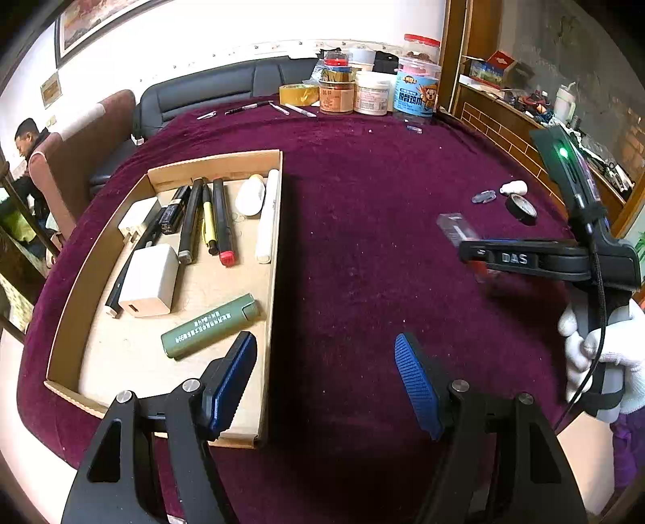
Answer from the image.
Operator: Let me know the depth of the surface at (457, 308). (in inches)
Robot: Maybe 7.5 inches.
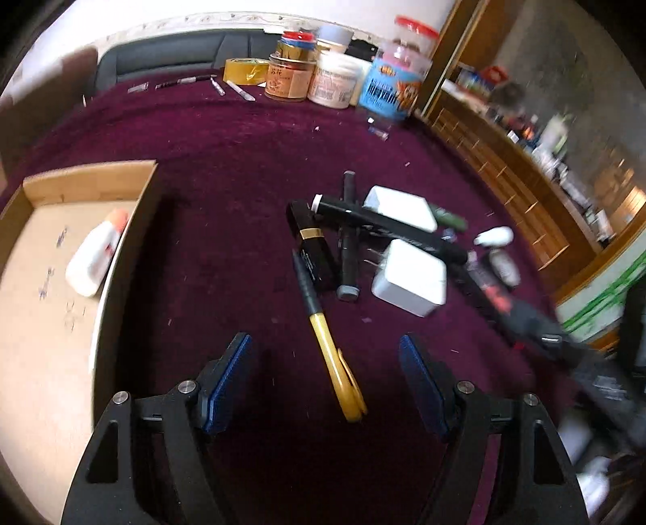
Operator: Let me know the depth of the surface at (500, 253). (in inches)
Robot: Maybe 9.9 inches.
